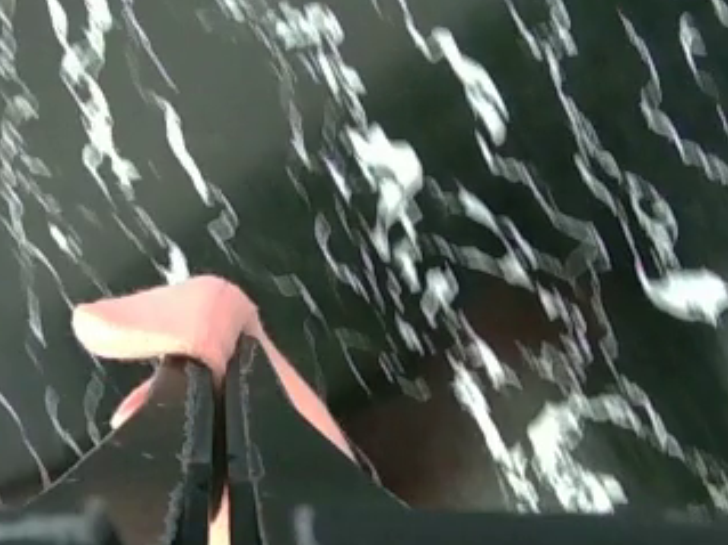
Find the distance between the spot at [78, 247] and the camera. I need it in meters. Looking through the camera, the spot at [78, 247] is about 0.483 m away.
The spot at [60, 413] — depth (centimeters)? The depth of the spot at [60, 413] is 48.8 cm.
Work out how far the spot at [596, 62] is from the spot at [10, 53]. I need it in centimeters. The vector from the spot at [596, 62] to the spot at [10, 53] has a length of 32.5 cm.
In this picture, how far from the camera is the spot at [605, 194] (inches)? In this image, the depth of the spot at [605, 194] is roughly 15.4 in.
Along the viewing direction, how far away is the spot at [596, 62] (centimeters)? The spot at [596, 62] appears at a camera distance of 39.2 cm.
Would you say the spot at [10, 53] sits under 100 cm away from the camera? yes
